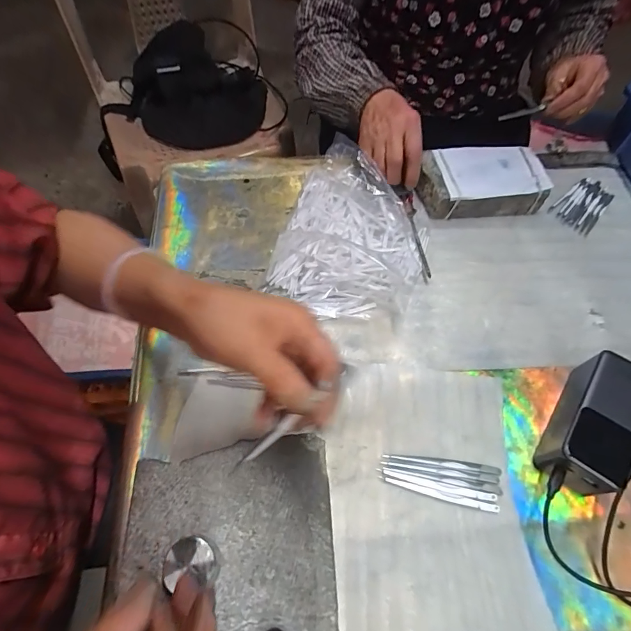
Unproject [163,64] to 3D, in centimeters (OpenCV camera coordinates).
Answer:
(-30.7, -50.3, 76.2)

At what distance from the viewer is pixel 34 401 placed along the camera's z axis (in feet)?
1.006

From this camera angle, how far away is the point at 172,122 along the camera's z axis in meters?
0.824

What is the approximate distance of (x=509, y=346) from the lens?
428 millimetres

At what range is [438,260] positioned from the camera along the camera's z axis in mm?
477

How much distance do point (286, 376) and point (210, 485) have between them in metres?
0.129

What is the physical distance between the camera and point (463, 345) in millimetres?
420

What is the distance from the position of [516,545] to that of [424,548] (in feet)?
0.268

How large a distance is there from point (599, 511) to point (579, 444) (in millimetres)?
59

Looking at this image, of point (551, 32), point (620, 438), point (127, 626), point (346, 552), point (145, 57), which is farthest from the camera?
point (145, 57)

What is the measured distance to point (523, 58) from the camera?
2.270 ft

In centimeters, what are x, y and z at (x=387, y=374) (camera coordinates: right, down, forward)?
(7.4, 6.2, 38.6)

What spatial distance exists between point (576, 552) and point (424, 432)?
0.520ft

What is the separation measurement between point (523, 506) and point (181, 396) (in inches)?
13.50

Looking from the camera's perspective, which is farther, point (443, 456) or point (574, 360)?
point (574, 360)

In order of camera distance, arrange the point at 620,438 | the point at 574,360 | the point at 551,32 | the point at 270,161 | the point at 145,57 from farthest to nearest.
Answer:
the point at 145,57 → the point at 551,32 → the point at 270,161 → the point at 574,360 → the point at 620,438

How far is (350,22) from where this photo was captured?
58.9 cm

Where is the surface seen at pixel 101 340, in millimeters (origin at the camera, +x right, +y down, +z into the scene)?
(-412, 50, 705)

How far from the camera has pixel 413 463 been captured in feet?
1.155

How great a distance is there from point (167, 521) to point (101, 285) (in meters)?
0.191

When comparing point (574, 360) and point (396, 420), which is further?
point (574, 360)

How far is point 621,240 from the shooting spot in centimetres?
52.2
